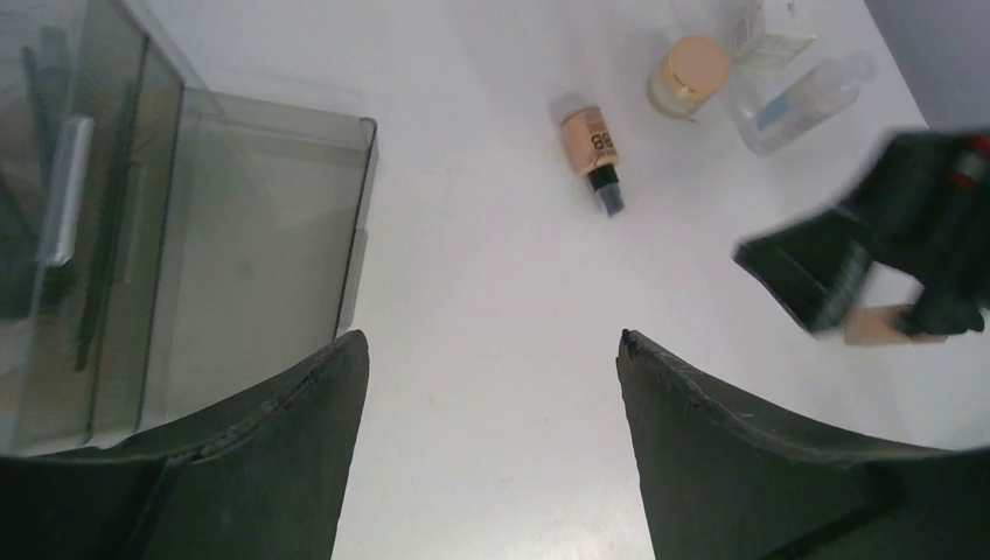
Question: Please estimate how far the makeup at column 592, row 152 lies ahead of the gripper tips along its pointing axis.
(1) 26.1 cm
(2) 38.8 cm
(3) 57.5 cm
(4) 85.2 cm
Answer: 1

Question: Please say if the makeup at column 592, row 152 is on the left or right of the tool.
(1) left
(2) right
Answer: 2

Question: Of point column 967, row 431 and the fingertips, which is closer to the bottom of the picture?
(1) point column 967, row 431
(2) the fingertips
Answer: 1

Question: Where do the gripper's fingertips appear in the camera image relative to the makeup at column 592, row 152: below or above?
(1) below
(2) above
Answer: 1

